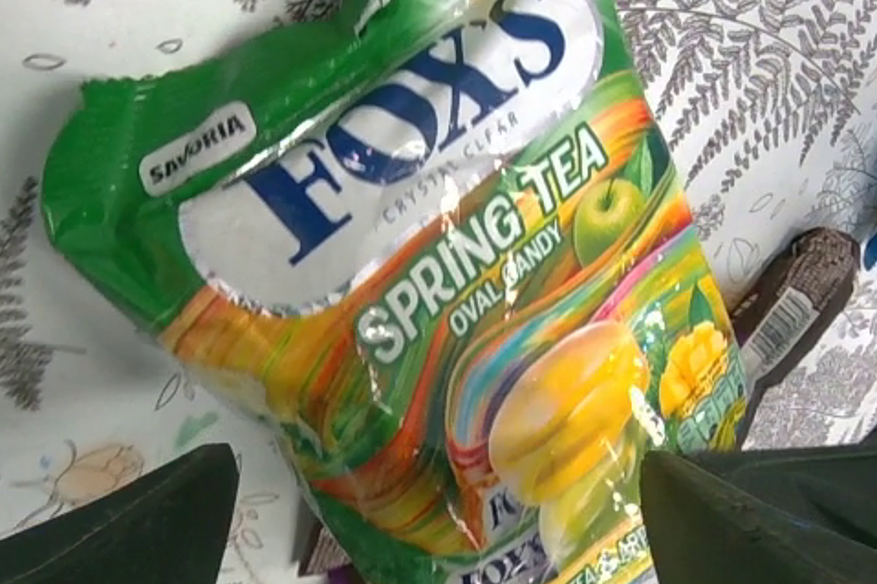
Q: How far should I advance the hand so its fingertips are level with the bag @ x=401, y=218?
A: 21 mm.
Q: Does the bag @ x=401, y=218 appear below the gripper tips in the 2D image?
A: No.
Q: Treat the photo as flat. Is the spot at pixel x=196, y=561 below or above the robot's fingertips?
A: Below.
